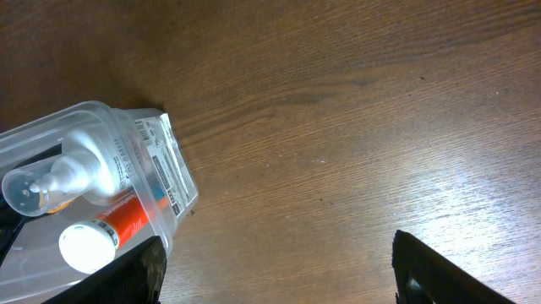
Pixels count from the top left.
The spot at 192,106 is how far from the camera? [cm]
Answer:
28.3 cm or so.
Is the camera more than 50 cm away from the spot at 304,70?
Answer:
Nope.
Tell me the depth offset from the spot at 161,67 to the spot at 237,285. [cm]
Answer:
By about 4.8 cm.
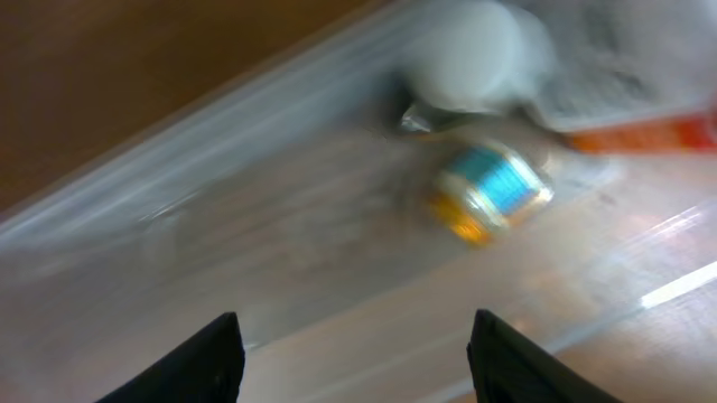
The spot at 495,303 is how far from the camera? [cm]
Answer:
23.3 cm or so.
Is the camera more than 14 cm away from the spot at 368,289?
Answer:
Yep.
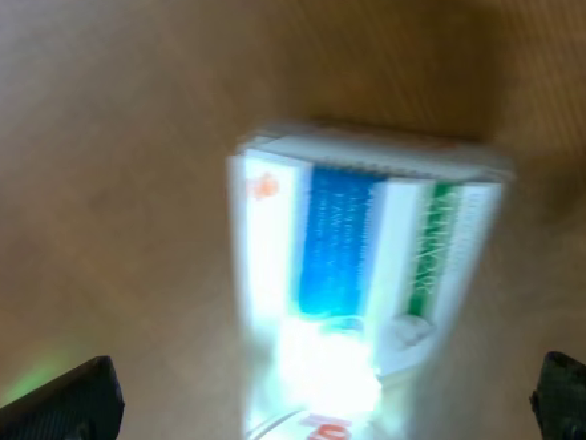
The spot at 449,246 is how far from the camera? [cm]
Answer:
8.1 cm or so.
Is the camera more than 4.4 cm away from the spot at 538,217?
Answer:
Yep.
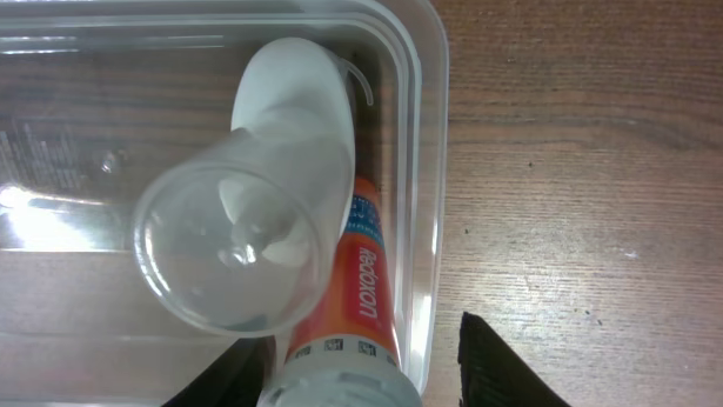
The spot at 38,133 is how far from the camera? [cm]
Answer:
20.2 cm or so.
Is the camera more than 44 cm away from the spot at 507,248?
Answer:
Nope.
